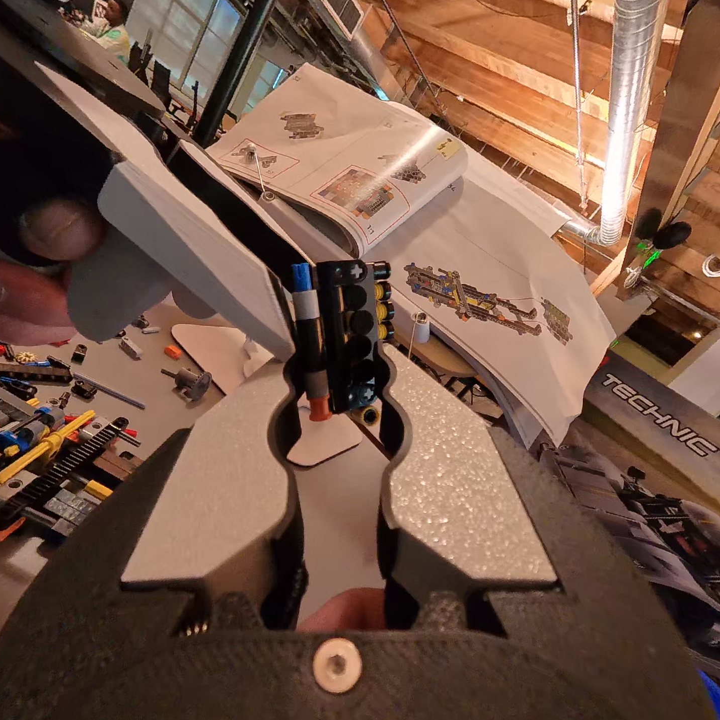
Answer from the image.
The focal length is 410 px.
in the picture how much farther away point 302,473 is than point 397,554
Approximately 30.6 centimeters.

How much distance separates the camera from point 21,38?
Approximately 11.8 centimeters.

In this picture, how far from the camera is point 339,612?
Approximately 10.2 centimeters.

